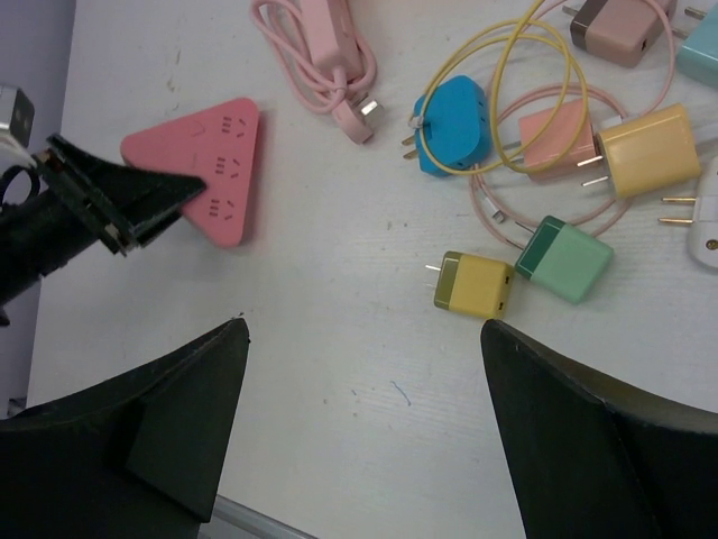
Of pixel (264, 503) and pixel (135, 465), the shallower in depth is pixel (135, 465).
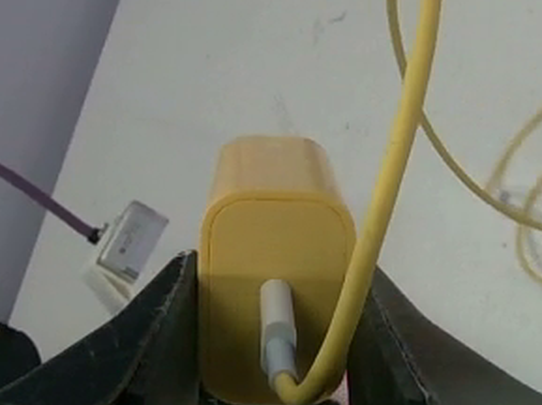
Of pixel (68, 336) and pixel (319, 289), the shallower in depth is pixel (319, 289).
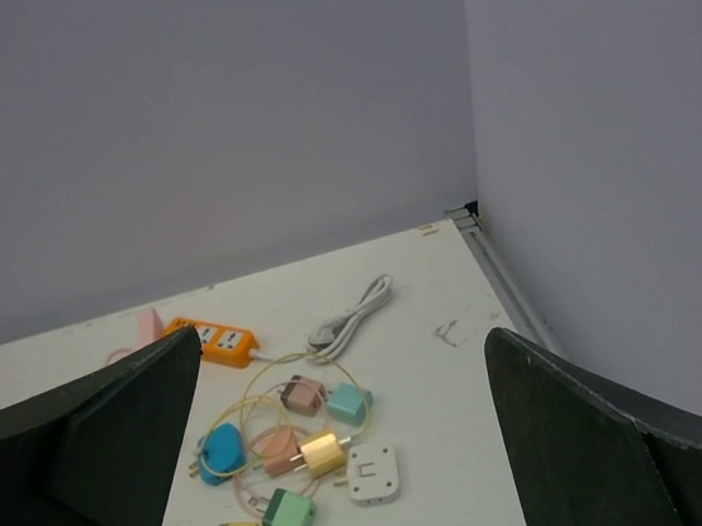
Of pixel (445, 243) and pixel (640, 520), the shallower in depth is pixel (640, 520).
